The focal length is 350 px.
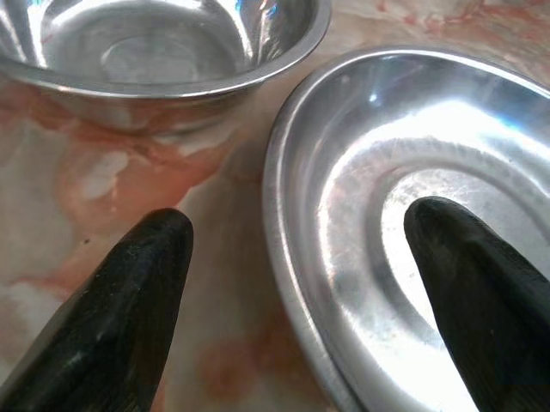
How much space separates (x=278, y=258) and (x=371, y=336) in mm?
55

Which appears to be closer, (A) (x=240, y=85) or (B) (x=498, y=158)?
(A) (x=240, y=85)

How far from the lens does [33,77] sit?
0.093 meters

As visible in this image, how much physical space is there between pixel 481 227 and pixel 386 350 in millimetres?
64

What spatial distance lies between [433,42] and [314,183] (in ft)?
0.583

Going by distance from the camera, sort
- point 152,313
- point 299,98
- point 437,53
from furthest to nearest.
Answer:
point 437,53 > point 299,98 > point 152,313

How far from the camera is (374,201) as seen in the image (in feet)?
0.510

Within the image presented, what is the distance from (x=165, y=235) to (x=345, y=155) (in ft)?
0.347

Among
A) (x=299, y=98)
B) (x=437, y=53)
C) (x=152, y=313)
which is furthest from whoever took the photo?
(x=437, y=53)

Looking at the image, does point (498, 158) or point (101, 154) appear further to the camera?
point (498, 158)

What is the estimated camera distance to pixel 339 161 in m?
0.162

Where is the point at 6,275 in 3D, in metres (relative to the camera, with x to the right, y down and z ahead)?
(-0.086, 0.022, 0.111)

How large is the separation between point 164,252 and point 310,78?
0.303 feet

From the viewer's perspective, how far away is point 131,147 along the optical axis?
5.67 inches

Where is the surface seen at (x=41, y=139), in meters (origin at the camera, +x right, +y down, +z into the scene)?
(-0.093, -0.027, 0.138)

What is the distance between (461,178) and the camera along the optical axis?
177 millimetres

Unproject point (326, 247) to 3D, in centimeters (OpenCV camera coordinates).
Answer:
(1.9, 1.6, 13.8)

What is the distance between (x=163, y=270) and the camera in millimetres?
75

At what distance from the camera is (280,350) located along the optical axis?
11.7cm

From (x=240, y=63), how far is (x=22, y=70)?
91 millimetres

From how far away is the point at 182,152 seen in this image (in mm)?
149

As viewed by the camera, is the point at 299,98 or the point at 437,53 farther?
the point at 437,53

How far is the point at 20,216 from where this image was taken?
0.397 ft
